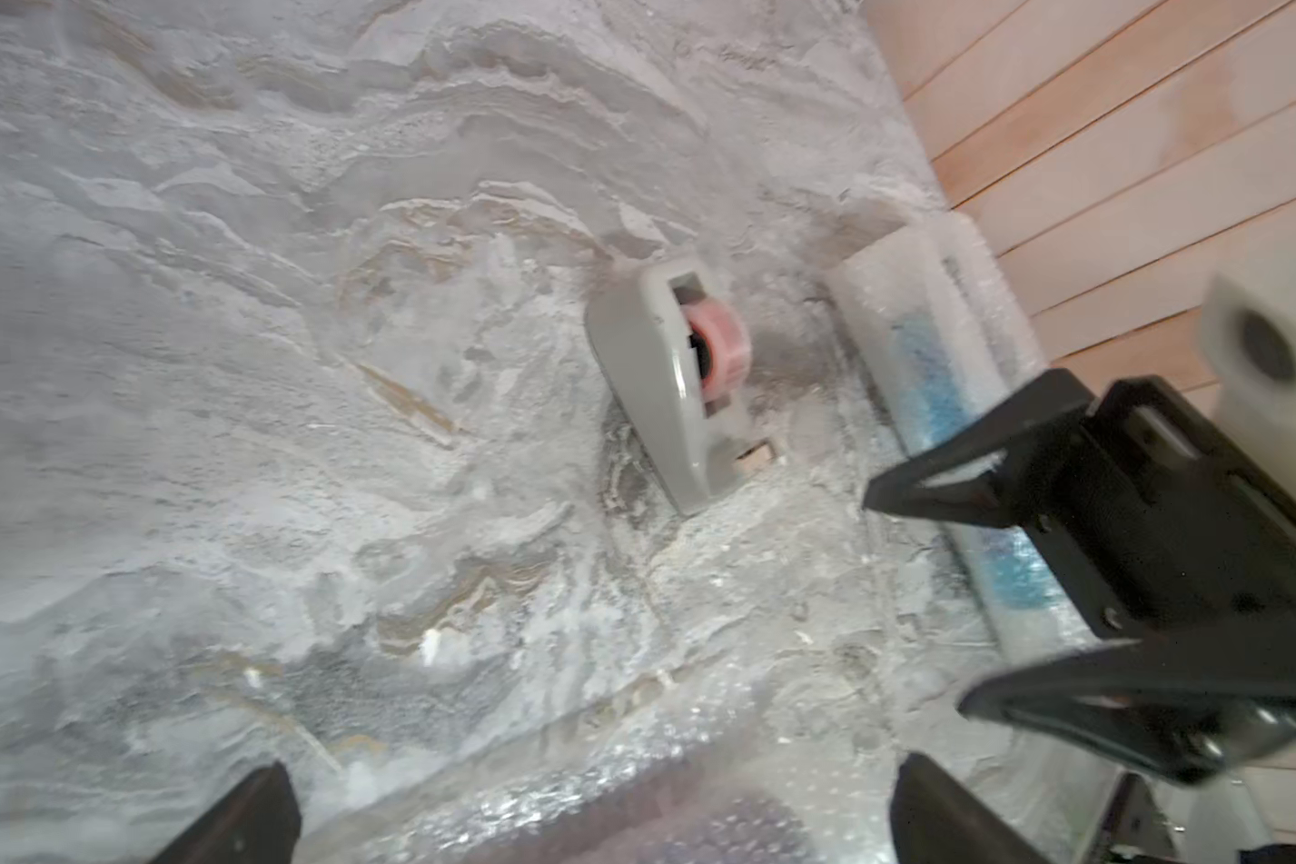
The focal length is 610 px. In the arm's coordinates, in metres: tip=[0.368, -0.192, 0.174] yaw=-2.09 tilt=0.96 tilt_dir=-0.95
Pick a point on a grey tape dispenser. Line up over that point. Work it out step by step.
Grey tape dispenser: at (669, 390)
Going straight down, the gripper lands at: (371, 733)
Offset right in the picture: about 0.114 m
Offset up in the picture: about 0.140 m
Picture right, in the arm's axes = (cos(yaw), sin(yaw)) = (cos(-2.09), sin(-2.09)) = (-0.496, -0.868)
Picture up, in the arm's axes = (-sin(yaw), cos(yaw)) = (0.868, -0.496)
Move = offset right * picture right + offset up * picture up = 0.114 * (-0.496, -0.868) + 0.140 * (0.868, -0.496) = (0.065, -0.168) m
Goal = tip + move = (0.368, -0.192) + (0.065, -0.168) = (0.433, -0.360) m
Length of the move = sqrt(0.065^2 + (-0.168)^2) = 0.180 m
Lined up to begin with (within 0.02 m)? 0.180 >= 0.02, so no
